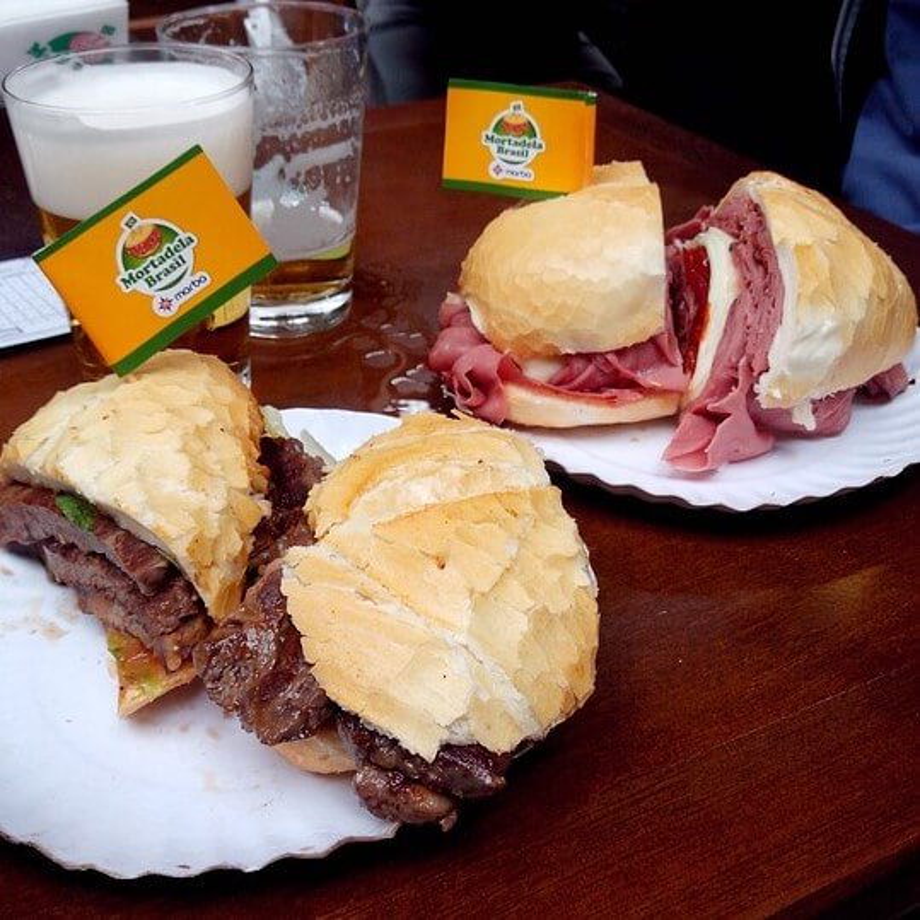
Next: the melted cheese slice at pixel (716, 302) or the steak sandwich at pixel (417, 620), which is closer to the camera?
the steak sandwich
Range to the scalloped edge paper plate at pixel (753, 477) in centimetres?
around 61.1 centimeters
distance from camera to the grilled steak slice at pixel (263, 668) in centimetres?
around 48.2 centimeters
